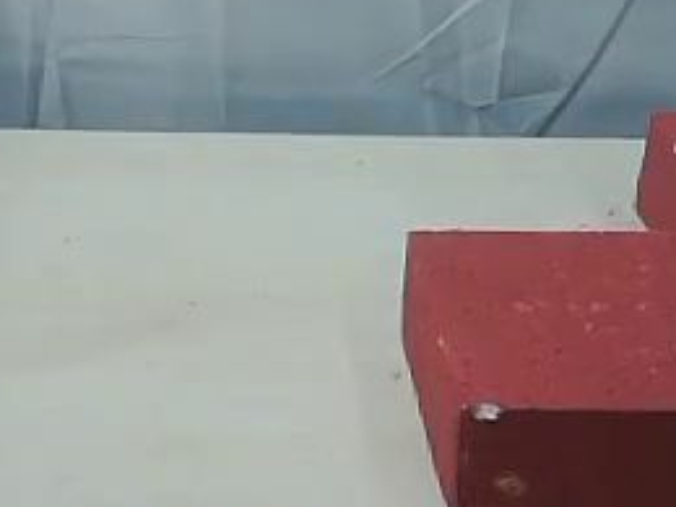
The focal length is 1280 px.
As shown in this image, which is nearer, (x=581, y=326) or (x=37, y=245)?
(x=581, y=326)

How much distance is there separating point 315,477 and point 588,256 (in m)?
0.137

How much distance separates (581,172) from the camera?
67.7 centimetres

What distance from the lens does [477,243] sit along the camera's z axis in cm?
49.8

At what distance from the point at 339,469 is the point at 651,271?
0.139m

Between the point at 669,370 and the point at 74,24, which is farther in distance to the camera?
the point at 74,24

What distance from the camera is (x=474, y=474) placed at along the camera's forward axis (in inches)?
16.05

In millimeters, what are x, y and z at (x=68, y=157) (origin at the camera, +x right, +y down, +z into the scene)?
(-141, -51, 665)

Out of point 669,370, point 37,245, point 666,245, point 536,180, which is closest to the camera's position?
point 669,370

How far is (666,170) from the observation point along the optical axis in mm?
604

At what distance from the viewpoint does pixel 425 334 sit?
0.460 meters

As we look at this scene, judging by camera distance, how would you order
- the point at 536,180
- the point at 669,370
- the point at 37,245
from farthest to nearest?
1. the point at 536,180
2. the point at 37,245
3. the point at 669,370

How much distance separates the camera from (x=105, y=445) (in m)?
0.445

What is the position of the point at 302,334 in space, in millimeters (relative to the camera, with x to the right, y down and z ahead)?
(-14, 33, 521)

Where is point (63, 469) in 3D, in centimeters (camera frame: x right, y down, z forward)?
(-9.4, 7.4, 43.2)

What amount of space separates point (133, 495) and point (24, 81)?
357mm

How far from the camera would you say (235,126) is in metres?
0.735

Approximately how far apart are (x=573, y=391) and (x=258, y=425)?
0.380 feet

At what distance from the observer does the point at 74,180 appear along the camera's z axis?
639mm

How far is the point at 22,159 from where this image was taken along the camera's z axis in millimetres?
658

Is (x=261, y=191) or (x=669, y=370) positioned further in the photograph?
(x=261, y=191)

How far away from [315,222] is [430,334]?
174 millimetres

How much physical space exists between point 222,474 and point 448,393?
8.3 centimetres
